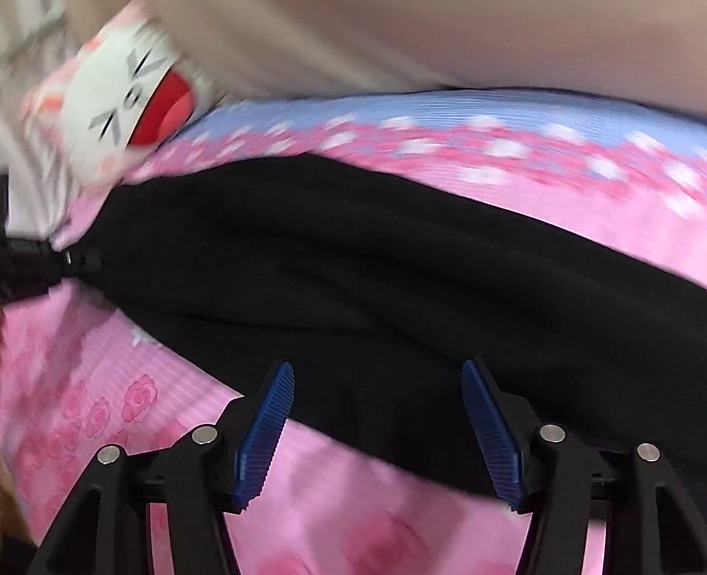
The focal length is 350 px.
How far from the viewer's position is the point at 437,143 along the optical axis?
330 mm

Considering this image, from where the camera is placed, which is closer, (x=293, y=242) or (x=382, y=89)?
(x=293, y=242)

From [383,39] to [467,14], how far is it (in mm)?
120

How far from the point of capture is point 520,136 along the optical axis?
30.5cm

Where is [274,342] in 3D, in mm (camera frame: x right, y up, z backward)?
(-48, -33, -203)

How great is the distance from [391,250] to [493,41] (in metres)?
0.271

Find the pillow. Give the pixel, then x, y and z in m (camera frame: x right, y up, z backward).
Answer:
(122, 114), at (-0.447, 0.322, -0.497)

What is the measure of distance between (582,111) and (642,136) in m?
0.078

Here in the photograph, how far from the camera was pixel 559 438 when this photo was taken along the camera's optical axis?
66 millimetres

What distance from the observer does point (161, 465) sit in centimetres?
7.0

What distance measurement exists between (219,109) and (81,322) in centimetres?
53.4

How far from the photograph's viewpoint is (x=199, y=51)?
492 mm

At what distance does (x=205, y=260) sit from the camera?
26.8 centimetres

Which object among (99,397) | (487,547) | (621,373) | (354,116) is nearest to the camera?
(487,547)

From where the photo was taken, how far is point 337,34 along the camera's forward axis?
0.364 meters

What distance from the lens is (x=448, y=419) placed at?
0.149 metres

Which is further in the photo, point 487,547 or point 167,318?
point 167,318

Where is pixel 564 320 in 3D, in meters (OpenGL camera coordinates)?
(0.109, -0.018, -0.158)
